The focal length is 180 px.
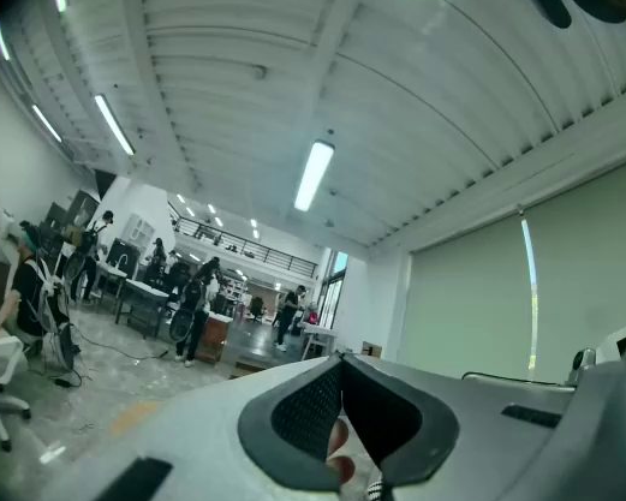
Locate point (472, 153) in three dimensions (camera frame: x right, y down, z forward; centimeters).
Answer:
(144.8, -95.5, 122.6)

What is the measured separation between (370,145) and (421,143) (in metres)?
0.490

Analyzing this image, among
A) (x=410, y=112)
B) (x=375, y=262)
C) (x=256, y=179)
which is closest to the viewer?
(x=410, y=112)

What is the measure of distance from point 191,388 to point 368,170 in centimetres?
315.2

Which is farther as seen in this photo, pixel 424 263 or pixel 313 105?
pixel 424 263

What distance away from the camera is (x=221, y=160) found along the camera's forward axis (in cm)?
243.7

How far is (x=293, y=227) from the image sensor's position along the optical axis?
3511mm

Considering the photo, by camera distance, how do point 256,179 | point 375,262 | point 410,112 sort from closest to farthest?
1. point 410,112
2. point 256,179
3. point 375,262

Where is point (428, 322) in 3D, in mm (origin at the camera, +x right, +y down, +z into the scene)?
(1442, 901, 1910)

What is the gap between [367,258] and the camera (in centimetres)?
369.6

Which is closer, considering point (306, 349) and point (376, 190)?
point (376, 190)

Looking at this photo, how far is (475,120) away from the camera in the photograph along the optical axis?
0.976m

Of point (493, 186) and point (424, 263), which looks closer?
point (493, 186)

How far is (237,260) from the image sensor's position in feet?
17.252

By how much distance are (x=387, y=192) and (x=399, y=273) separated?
122.3cm

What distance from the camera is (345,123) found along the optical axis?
1508mm

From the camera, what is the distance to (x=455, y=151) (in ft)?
4.290

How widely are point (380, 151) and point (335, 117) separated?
1.831 feet

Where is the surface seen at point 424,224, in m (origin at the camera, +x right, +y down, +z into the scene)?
(1.499, -0.383, 2.190)

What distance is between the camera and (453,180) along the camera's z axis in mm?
1594

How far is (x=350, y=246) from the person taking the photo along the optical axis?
3660 mm

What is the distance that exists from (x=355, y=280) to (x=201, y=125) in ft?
12.794

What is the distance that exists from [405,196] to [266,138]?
1815 millimetres
